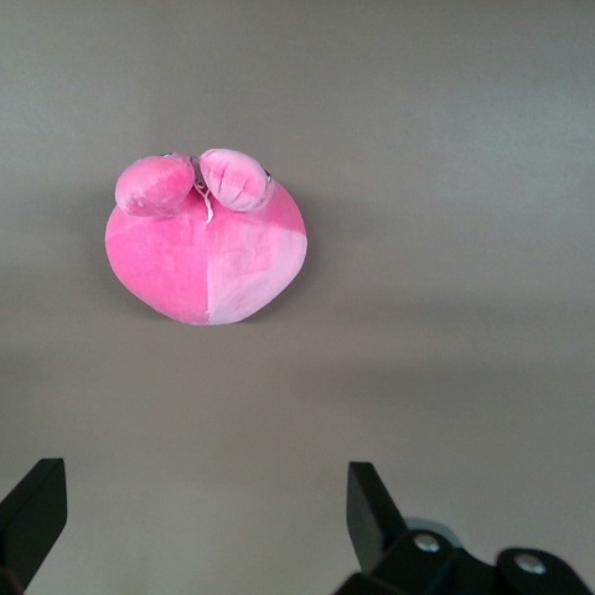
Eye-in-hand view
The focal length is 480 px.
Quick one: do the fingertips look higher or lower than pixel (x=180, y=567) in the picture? Higher
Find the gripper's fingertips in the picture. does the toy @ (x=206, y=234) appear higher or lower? Higher
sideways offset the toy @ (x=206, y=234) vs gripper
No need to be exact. Left 16 mm
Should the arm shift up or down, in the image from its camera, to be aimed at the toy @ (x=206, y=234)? Up
